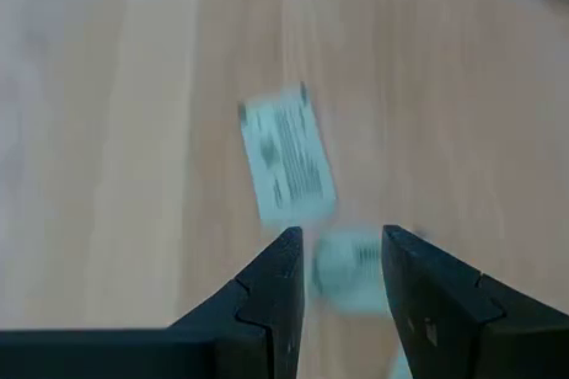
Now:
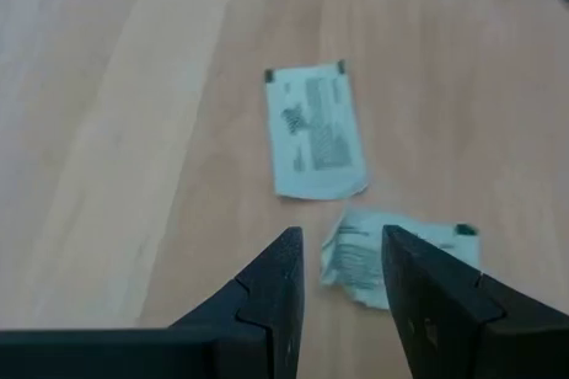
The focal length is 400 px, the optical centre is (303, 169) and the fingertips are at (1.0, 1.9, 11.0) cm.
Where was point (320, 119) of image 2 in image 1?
[291, 150]
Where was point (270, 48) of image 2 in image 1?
[238, 80]
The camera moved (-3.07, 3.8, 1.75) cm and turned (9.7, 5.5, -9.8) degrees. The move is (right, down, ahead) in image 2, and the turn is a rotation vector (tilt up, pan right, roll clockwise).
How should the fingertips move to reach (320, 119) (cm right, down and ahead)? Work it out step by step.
Same point in image 1: (291, 150)
Lens distortion: small
Corrected for the turn = (291, 150) rotated by (-9.7, -5.5, 9.8) degrees = (250, 213)
Disparity in y = 213 - 119 = 94 px
Pixels from centre = 213 - 169 = 44 px
Depth = (focal length * move down - pixels from centre * move ahead) / disparity = (400 * 3.8 - 44 * 1.75) / 94 = (1520 - 77) / 94 = 1443 / 94 = 15.4 cm
Right of the camera = (x - centre x) * depth / focal length = (320 - 303) * 15.4 / 400 = 0.7 cm
Down from the camera = (y - centre y) * depth / focal length = (119 - 169) * 15.4 / 400 = -1.9 cm
From the fingertips = (right, down, depth) - fingertips = (0.7, -1.9, 15.4) - (1.0, 1.9, 11.0) = (-0.3, -3.8, 4.4) cm
Is that point where the fingertips would close? no
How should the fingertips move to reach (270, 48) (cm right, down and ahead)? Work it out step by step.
Same point in image 1: (238, 80)
Lens distortion: small
Corrected for the turn = (238, 80) rotated by (-9.7, -5.5, 9.8) degrees = (211, 135)
Disparity in y = 135 - 48 = 87 px
Pixels from centre = 135 - 169 = -34 px
Depth = (focal length * move down - pixels from centre * move ahead) / disparity = (400 * 3.8 - (-34) * 1.75) / 87 = (1520 - (-59.5)) / 87 = 1579.5 / 87 = 18.2 cm
Right of the camera = (x - centre x) * depth / focal length = (270 - 303) * 18.2 / 400 = -1.5 cm
Down from the camera = (y - centre y) * depth / focal length = (48 - 169) * 18.2 / 400 = -5.5 cm
From the fingertips = (right, down, depth) - fingertips = (-1.5, -5.5, 18.2) - (1.0, 1.9, 11.0) = (-2.5, -7.4, 7.2) cm
Is that point where the fingertips would close? no
